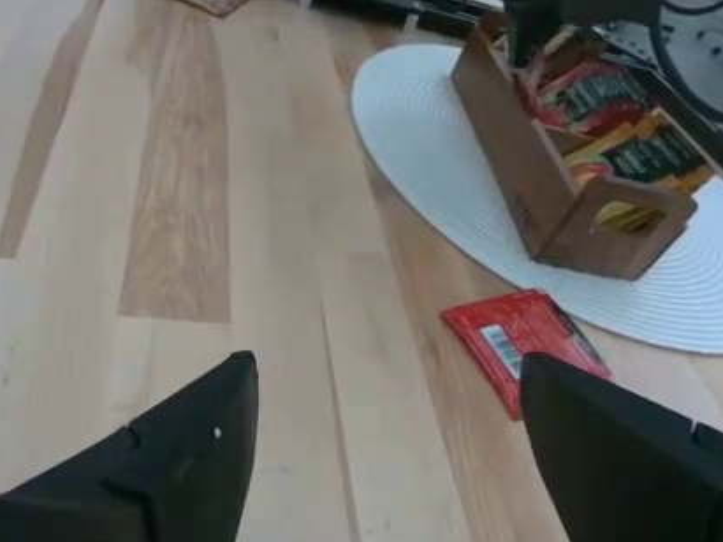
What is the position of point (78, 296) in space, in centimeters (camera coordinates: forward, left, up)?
(22.8, 11.6, -1.0)

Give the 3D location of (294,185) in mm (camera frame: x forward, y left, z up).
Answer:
(329, 39, 49)

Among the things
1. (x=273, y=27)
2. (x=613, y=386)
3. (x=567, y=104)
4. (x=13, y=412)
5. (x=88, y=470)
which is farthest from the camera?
(x=273, y=27)

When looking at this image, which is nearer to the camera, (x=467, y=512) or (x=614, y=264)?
(x=467, y=512)

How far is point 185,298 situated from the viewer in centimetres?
24.6

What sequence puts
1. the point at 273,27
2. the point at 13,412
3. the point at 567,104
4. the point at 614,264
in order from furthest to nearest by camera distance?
1. the point at 273,27
2. the point at 567,104
3. the point at 614,264
4. the point at 13,412

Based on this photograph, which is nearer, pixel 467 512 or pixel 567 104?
pixel 467 512

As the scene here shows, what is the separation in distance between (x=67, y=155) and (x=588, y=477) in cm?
28.5

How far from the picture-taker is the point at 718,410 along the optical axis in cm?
31.2

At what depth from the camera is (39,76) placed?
32.4cm

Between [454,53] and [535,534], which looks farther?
[454,53]

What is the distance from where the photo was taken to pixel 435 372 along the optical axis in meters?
0.264

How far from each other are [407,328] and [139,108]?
20.4 cm

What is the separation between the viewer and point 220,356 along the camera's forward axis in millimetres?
231

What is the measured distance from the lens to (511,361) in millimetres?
278

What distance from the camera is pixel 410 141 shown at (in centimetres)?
40.8

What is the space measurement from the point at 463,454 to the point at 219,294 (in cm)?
12.6

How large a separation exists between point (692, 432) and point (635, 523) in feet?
0.045

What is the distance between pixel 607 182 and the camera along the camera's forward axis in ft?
1.040

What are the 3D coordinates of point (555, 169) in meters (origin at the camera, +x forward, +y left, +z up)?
(0.344, -0.114, 0.060)

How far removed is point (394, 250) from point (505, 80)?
18.3cm

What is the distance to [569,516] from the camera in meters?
0.090

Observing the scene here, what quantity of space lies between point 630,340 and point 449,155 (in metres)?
0.172
